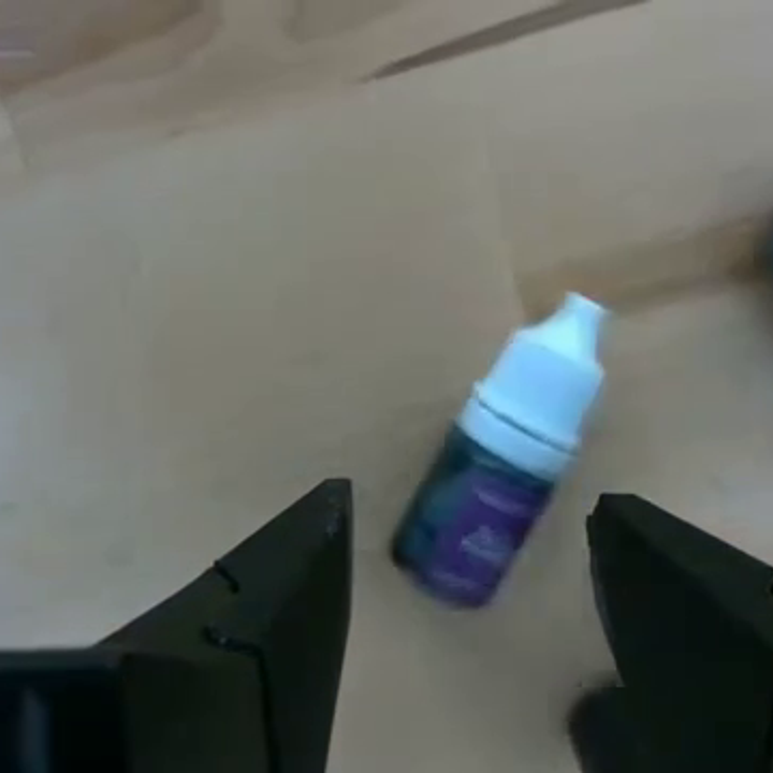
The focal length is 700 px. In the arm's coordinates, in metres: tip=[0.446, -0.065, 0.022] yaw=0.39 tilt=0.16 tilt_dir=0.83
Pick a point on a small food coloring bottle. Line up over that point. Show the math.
Small food coloring bottle: at (479, 499)
Going straight down, the gripper lands at: (480, 514)
Offset right in the image ≈ -0.002 m
Offset up in the image ≈ 0.006 m
Image right, in the arm's axes = (cos(yaw), sin(yaw)) = (cos(0.39), sin(0.39)) = (0.925, 0.380)
Image up, in the arm's axes = (-sin(yaw), cos(yaw)) = (-0.380, 0.925)
Move = offset right · image right + offset up · image up = -0.002 · (0.925, 0.380) + 0.006 · (-0.380, 0.925) = (-0.004, 0.005) m
Goal = tip + move = (0.446, -0.065) + (-0.004, 0.005) = (0.442, -0.060) m
Distance to move = √((-0.004)² + 0.005²) = 0.006 m
Lined up before moving (within 0.02 m)? 0.006 < 0.02, so yes
